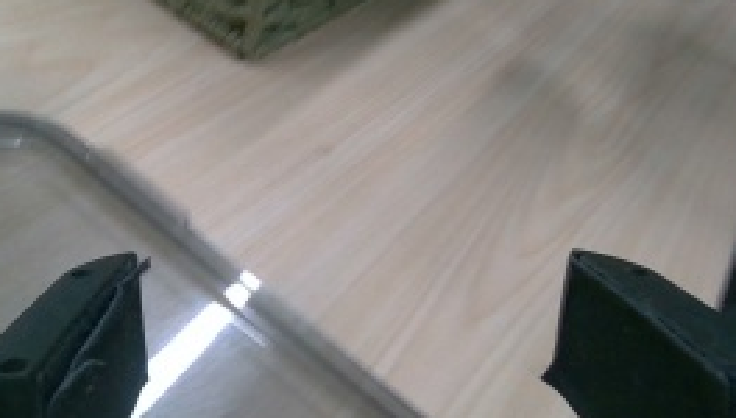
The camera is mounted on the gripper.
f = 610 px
Estimate the extra distance from the camera to the spot at pixel 729,57 compared with the spot at pixel 260,291. Report lengths in centimetres. 22.4 cm
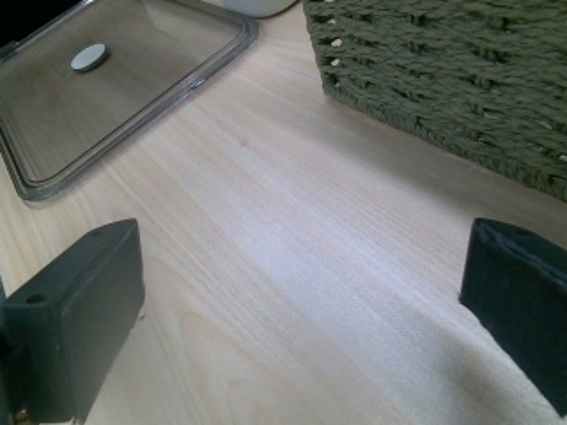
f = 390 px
Estimate the extra distance from the camera to the spot at pixel 45,43 compared with the spot at pixel 186,238. Report lengths in centimetres. 23.0 cm
